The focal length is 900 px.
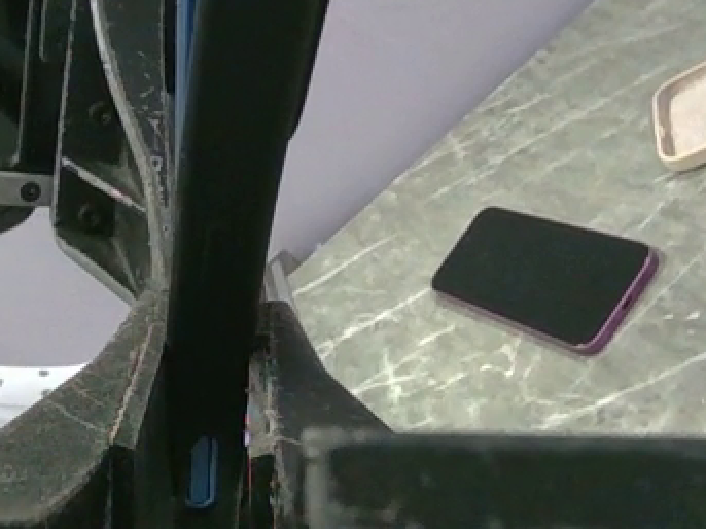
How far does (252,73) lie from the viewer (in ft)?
0.30

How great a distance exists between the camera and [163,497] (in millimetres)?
108

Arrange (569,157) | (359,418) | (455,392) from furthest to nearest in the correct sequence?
(569,157), (455,392), (359,418)

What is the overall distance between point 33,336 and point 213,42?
0.74 metres

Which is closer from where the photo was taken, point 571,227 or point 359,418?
point 359,418

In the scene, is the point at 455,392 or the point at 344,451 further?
the point at 455,392

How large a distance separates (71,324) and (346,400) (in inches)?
28.34

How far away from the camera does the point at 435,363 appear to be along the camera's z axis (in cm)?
57.1

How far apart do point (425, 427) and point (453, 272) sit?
4.36 inches

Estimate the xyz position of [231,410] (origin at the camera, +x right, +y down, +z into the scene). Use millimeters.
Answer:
(-17, 19, 120)

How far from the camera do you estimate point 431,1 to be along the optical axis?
2.298 feet

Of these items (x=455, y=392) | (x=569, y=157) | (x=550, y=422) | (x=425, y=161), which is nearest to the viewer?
(x=550, y=422)

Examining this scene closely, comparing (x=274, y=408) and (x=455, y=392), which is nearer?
(x=274, y=408)

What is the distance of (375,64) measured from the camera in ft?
2.35

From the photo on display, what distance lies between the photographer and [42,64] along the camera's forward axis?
0.24 metres

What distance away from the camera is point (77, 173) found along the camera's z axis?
0.24m

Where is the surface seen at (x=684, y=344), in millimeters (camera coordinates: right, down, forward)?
(159, 38, 455)

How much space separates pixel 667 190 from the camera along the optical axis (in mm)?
526

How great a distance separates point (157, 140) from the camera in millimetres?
212

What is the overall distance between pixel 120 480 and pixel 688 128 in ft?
1.72

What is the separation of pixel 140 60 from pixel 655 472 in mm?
201

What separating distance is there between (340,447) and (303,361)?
0.07 meters

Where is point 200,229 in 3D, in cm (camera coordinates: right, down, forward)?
(-1.8, -0.4, 10.2)
